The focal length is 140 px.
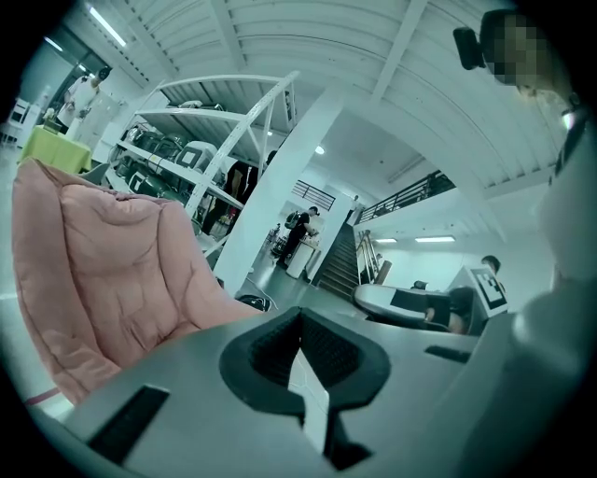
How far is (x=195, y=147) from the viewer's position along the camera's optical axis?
0.75 metres

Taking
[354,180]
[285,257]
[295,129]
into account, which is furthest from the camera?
[354,180]

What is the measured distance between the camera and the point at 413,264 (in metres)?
3.40

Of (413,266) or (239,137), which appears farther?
(413,266)

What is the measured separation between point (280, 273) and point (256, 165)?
2163 millimetres

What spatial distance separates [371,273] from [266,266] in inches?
109.78

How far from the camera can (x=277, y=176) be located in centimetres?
112.3

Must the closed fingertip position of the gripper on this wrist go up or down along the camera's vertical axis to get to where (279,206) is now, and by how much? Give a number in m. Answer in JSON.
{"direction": "up", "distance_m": 0.328}

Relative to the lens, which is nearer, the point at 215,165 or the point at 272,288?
the point at 215,165

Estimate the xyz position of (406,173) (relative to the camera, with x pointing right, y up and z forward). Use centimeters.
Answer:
(437.2, 265.0, 457.3)

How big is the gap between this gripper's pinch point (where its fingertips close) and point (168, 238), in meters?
0.63

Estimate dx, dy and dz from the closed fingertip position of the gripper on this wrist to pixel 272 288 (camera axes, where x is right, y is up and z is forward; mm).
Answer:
(-395, -706, 1966)

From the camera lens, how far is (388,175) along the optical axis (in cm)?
542.1

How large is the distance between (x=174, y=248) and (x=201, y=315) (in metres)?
0.29

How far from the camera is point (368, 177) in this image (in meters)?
5.87

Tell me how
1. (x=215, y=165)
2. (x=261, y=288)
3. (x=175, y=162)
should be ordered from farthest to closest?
(x=261, y=288), (x=175, y=162), (x=215, y=165)

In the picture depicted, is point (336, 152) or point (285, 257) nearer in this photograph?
point (285, 257)

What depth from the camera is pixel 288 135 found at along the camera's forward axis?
1088mm

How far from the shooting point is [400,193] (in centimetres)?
393.7

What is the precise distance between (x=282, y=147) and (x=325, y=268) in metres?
2.56

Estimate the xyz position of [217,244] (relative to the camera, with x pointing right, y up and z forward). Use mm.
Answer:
(-645, -44, 1043)

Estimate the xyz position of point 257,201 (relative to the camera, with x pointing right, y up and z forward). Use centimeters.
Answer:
(-32.5, 30.4, 109.7)

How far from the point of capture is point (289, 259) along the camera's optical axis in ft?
10.90

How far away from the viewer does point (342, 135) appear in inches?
185.23

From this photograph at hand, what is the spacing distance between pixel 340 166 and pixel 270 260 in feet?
17.88

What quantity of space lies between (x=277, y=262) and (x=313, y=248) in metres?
0.96

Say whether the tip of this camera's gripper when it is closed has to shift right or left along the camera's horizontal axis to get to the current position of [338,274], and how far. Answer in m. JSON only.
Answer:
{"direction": "right", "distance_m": 1.055}
